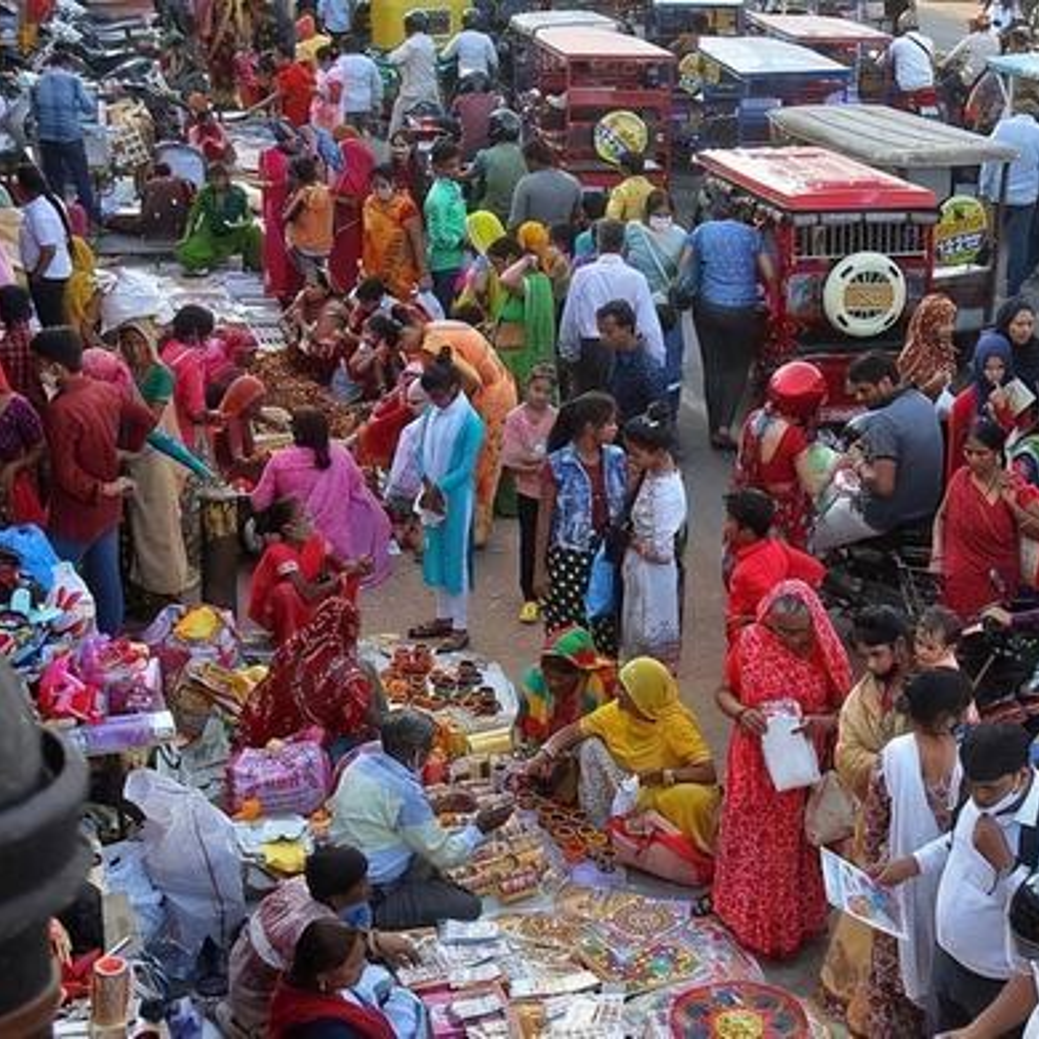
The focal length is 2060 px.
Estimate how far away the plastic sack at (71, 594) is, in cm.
764.5
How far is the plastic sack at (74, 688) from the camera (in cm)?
701.2
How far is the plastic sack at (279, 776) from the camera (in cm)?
725.4
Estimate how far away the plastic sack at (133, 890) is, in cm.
660.9
